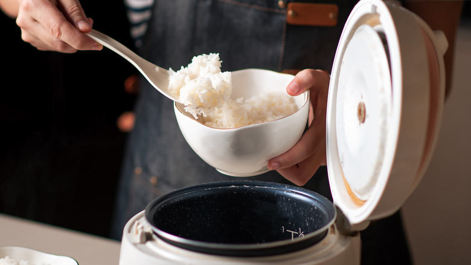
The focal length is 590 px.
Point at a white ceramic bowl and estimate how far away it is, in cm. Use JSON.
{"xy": [246, 138], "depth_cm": 56.2}
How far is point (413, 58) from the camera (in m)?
0.435
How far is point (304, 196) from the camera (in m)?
0.568
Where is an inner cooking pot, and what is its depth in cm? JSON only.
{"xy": [241, 218], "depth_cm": 60.7}
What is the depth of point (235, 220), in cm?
60.7
